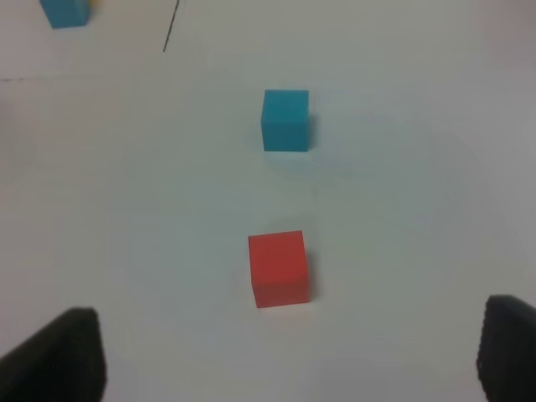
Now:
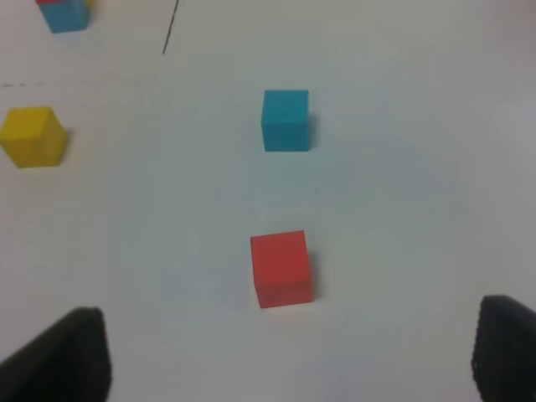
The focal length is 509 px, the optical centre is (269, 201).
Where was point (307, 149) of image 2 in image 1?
[307, 149]
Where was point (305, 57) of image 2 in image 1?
[305, 57]
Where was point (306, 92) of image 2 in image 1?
[306, 92]
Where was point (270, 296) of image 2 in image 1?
[267, 295]
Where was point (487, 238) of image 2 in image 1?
[485, 241]
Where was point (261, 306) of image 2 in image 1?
[258, 306]
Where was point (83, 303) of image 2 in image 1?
[77, 303]
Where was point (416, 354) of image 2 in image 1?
[413, 356]
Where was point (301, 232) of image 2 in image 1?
[299, 232]
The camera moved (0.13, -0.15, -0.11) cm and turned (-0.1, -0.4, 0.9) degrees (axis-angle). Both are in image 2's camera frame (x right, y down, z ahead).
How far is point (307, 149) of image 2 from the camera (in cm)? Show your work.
Same point in image 1: (307, 149)
Lens distortion: small
With the camera's turn undone = (307, 149) rotated by (0.1, 0.4, -0.9) degrees = (310, 147)
Shift in x = 310 − 307 = 3 px, too small to triangulate
Depth by eye ≈ 47.3 cm
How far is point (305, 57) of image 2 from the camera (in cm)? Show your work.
Same point in image 1: (305, 57)
Lens distortion: small
With the camera's turn undone = (305, 57) rotated by (0.1, 0.4, -0.9) degrees = (306, 55)
Shift in y = 55 − 57 = -2 px, too small to triangulate
Depth by eye ≈ 56.5 cm
